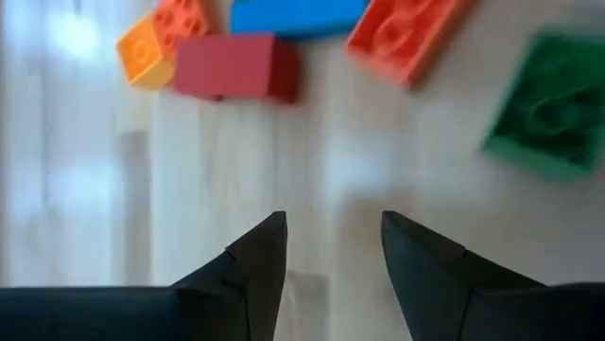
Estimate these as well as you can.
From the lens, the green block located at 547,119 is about 10.7 centimetres away.
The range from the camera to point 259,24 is 15.9 centimetres.
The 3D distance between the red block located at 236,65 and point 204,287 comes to 11.8 centimetres.
